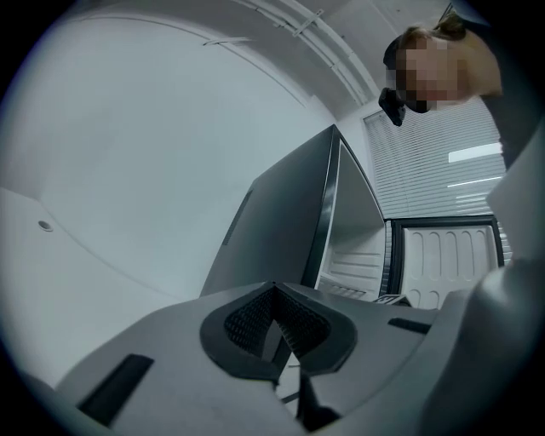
[request] Check whether the distance from the camera to point column 174, row 130 is below 20 cm.
Options: No | Yes
[reply] No
[request] When you look at this picture and think about how far things are from the camera, which would you say is nearer, point column 238, row 249 or point column 289, row 224?
Options: point column 289, row 224 | point column 238, row 249
[reply] point column 289, row 224
[request] distance camera point column 294, row 195
Options: 9 cm | 19 cm
[reply] 19 cm
[request] In this picture, how far from the camera is point column 306, row 312?
Options: 13 cm | 2 cm | 7 cm | 3 cm
[reply] 7 cm
[request] Depth of point column 271, row 184 from the viewer?
Options: 7 cm | 59 cm | 29 cm | 15 cm
[reply] 29 cm
[request] I'd like the distance from the camera to point column 357, row 166.
Options: 24 cm | 17 cm | 11 cm | 8 cm
[reply] 24 cm
[request] What distance is there between point column 271, row 184 and point column 174, row 130?
Options: 204 cm | 42 cm | 19 cm | 93 cm
[reply] 42 cm
